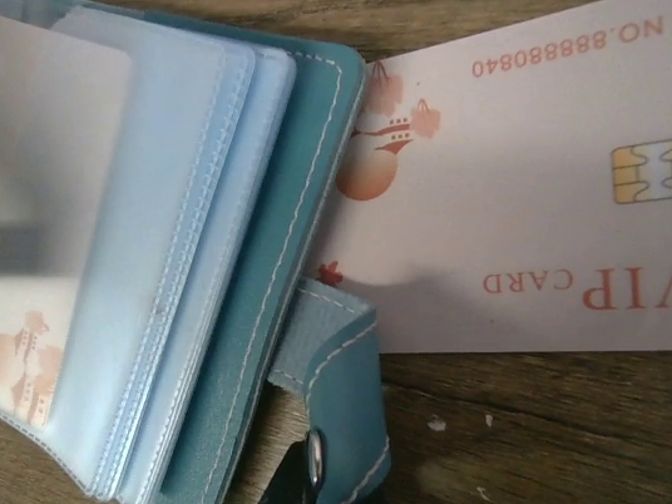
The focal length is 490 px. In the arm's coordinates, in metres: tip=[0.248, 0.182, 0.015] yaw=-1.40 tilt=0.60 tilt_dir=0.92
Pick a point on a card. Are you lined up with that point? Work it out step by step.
Card: at (525, 203)
Going straight down, the gripper lands at: (330, 464)
Error right in the picture ~ 0.037 m
Error up in the picture ~ 0.050 m
Picture right, in the arm's axes = (cos(yaw), sin(yaw)) = (cos(-1.40), sin(-1.40)) = (0.170, -0.985)
Picture up, in the arm's axes = (-sin(yaw), cos(yaw)) = (0.985, 0.170)
Move = error right * picture right + error up * picture up = 0.037 * (0.170, -0.985) + 0.050 * (0.985, 0.170) = (0.056, -0.028) m
New position = tip + move = (0.248, 0.182) + (0.056, -0.028) = (0.304, 0.154) m
Distance to move = sqrt(0.056**2 + (-0.028)**2) = 0.063 m
Lined up (within 0.02 m)? 0.063 >= 0.02, so no
